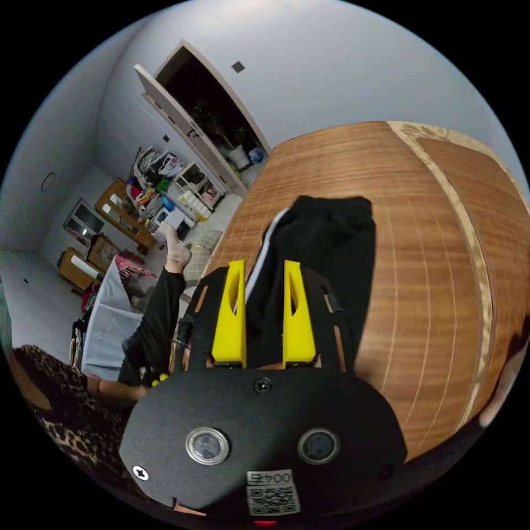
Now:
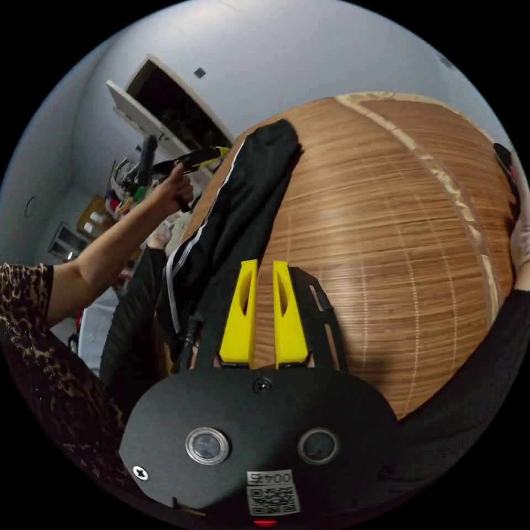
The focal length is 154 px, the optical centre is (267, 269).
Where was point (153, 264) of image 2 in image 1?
[170, 288]
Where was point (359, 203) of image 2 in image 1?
[400, 320]
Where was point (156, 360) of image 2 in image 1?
hidden
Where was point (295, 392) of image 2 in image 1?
on the gripper
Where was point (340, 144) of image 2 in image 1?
[396, 211]
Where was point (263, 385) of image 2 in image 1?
on the gripper
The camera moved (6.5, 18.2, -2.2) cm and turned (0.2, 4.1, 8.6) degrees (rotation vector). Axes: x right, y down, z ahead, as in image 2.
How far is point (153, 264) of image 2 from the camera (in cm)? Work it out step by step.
Match in image 1: (170, 288)
Lens distortion: too large to triangulate
Depth ≈ 62.1 cm
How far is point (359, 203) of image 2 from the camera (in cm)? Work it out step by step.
Match in image 1: (400, 320)
Lens distortion: too large to triangulate
Depth ≈ 24.9 cm
